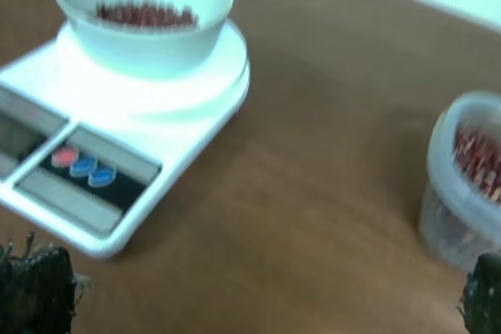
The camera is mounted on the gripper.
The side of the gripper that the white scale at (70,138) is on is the left.
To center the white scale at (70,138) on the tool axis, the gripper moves 13.4 centimetres to the left and 4.9 centimetres down.
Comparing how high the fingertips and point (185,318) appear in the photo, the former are higher.
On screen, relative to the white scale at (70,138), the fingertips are lower.
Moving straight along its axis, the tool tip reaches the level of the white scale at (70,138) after 16.3 centimetres.
